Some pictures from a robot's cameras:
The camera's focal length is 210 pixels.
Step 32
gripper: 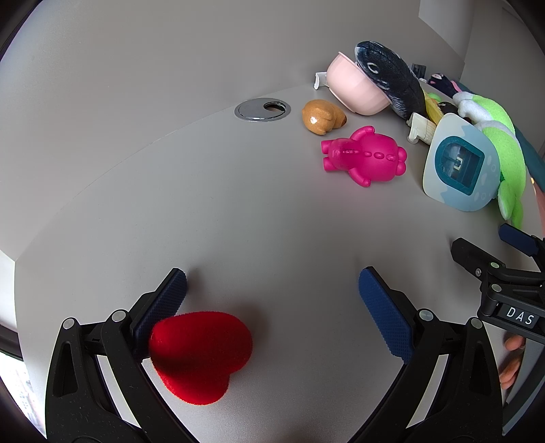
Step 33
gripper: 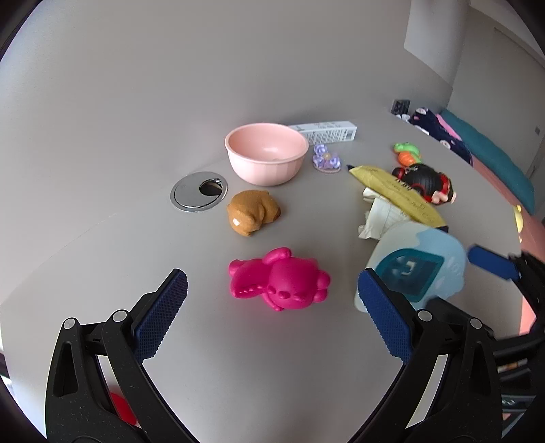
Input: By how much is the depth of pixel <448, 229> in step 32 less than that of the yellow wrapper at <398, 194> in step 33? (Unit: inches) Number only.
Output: 3.2
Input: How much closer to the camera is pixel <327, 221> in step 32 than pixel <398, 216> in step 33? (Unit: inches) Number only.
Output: 2.1
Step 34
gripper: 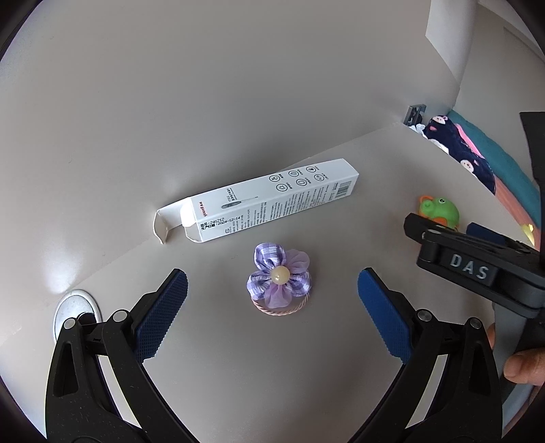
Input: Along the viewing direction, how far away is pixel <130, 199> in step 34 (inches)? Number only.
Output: 4.6
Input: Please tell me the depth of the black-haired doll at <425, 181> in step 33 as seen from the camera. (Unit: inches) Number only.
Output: 8.1
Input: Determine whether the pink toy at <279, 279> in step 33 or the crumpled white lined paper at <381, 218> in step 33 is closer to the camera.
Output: pink toy
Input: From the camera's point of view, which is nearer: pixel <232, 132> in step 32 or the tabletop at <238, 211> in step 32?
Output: tabletop at <238, 211> in step 32
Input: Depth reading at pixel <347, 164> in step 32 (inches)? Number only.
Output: 5.3
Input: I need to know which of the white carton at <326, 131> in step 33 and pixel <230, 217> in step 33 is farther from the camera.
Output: white carton at <326, 131> in step 33
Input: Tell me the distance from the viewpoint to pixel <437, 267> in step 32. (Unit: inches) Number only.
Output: 4.1
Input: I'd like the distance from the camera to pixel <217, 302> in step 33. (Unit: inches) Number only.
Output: 5.9
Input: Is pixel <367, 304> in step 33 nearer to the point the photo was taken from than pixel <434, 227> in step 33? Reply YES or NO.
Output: YES
